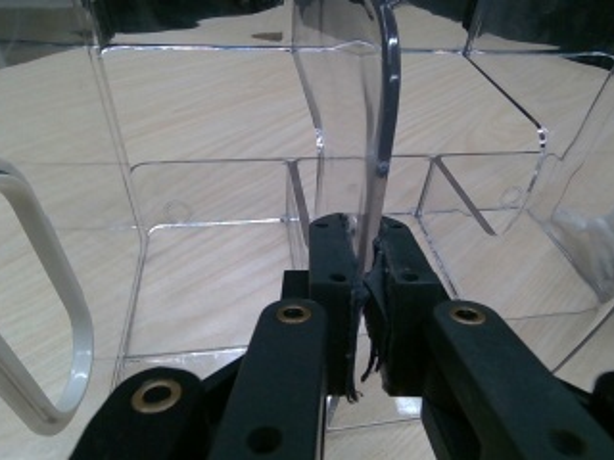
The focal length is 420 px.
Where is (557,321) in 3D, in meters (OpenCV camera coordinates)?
(0.123, 0.045, 0.199)

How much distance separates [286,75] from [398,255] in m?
0.34

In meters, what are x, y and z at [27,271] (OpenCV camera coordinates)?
(-0.137, 0.020, 0.208)

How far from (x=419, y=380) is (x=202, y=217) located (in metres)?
0.18

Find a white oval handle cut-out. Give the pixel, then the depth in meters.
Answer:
(4, 296), 0.197 meters

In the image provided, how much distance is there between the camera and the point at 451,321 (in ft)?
0.23

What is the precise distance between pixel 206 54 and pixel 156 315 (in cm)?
31.1

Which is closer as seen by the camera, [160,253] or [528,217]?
[160,253]

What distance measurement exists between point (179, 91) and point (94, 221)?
0.539 ft

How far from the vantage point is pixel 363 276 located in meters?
0.09

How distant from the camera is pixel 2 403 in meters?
0.16

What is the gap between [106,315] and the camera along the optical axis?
0.629 feet

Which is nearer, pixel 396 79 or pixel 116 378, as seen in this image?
pixel 396 79

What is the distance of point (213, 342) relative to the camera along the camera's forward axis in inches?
7.25

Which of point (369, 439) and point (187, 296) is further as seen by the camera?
point (187, 296)

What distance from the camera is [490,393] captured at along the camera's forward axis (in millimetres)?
54

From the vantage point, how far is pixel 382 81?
0.236ft

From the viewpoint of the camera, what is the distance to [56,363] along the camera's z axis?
17.4 centimetres

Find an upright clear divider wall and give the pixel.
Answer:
[375,144]
